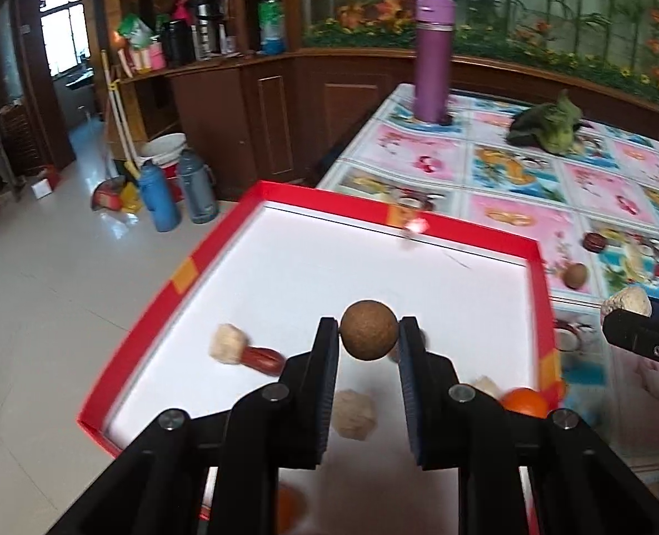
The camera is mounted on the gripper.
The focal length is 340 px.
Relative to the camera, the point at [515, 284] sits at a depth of 0.253 meters.
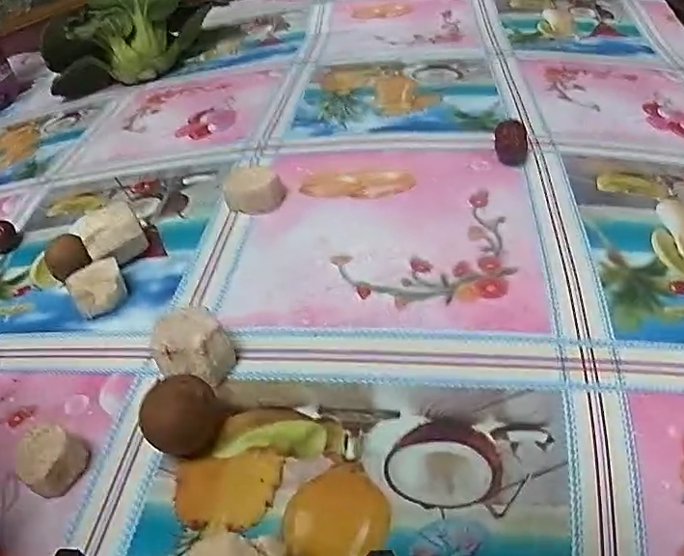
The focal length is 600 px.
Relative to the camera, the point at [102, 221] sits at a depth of 0.246 meters.
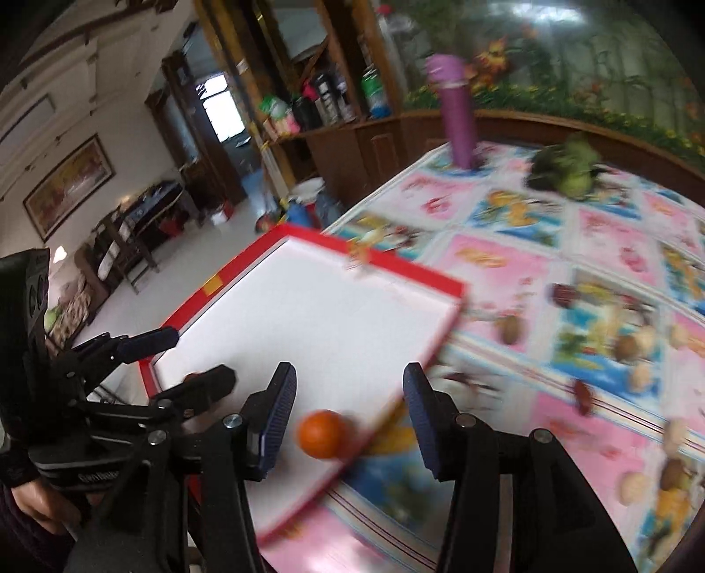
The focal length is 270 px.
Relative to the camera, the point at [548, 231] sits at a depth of 0.258 meters.
